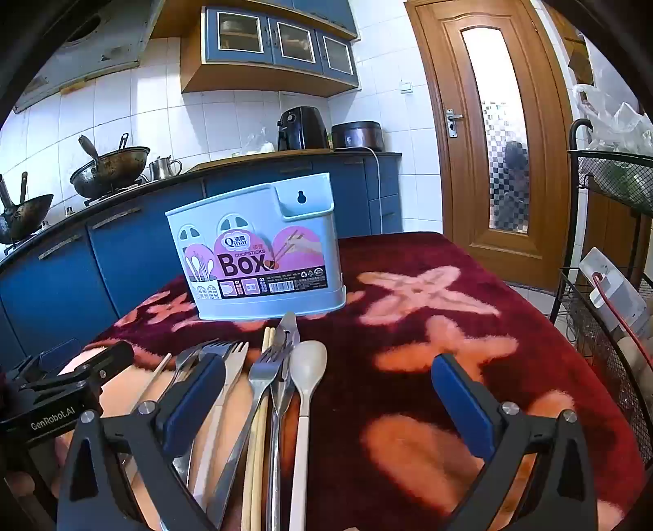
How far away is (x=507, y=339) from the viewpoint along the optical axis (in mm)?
158

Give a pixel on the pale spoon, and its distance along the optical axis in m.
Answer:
(307, 368), 0.168 m

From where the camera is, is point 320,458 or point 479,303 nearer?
point 320,458

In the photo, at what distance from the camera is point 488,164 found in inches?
42.39

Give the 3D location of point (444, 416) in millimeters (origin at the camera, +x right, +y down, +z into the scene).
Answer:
(66, 76, 117)

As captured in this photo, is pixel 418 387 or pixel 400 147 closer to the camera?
pixel 418 387

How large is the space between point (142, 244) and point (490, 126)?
165.5 centimetres

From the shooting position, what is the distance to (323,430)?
0.413 ft

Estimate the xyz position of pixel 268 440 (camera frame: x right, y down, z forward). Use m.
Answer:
(-0.034, 0.091, 0.123)

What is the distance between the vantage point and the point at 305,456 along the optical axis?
0.107 metres

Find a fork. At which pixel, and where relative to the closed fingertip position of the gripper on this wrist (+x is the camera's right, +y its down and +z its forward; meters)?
[265,368], offset (-0.045, 0.023, 0.037)

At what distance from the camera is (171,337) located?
9.53 inches

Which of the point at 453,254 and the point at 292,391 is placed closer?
the point at 292,391

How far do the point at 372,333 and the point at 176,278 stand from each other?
444mm

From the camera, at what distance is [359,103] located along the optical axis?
1400 millimetres

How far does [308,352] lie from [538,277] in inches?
61.55

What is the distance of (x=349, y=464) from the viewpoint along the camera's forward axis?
0.103m

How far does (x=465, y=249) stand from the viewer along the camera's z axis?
1385 millimetres

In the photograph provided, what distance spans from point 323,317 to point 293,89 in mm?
1623
